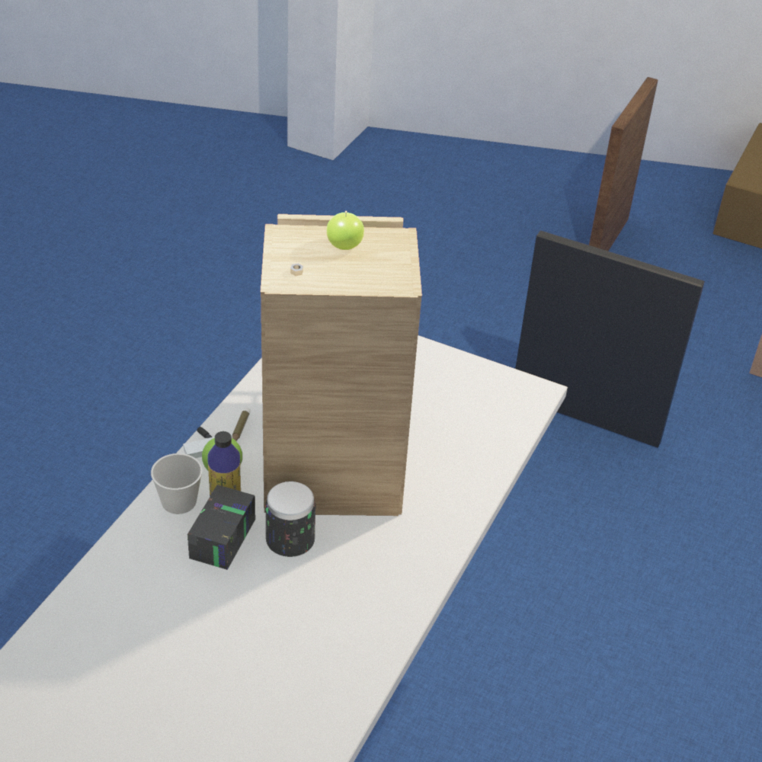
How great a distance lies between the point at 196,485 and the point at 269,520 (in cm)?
16.5

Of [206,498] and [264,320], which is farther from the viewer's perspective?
[206,498]

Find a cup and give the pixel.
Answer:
(177, 481)

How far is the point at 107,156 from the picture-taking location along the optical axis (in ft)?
15.93

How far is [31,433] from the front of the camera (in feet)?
12.16

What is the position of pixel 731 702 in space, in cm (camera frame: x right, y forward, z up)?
(85.9, 312.5, -79.0)

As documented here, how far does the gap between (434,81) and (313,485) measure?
9.863ft

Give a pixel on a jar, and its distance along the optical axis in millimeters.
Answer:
(290, 519), 2191 millimeters

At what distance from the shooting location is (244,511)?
7.367 ft

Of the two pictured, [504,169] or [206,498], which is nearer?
[206,498]

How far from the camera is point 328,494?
2.30 meters

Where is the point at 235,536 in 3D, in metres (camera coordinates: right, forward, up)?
(-0.254, 2.220, -0.270)

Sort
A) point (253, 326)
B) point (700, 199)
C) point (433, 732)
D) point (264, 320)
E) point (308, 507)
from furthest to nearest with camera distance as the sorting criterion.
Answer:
point (700, 199) > point (253, 326) > point (433, 732) > point (308, 507) > point (264, 320)

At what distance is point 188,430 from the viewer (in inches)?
147.67

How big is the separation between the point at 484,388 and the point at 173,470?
0.68m

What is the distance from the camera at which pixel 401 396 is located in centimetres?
215.0

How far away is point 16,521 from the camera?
3.45 m

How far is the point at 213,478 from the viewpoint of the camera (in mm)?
2292

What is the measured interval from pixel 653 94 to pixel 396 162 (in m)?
1.05
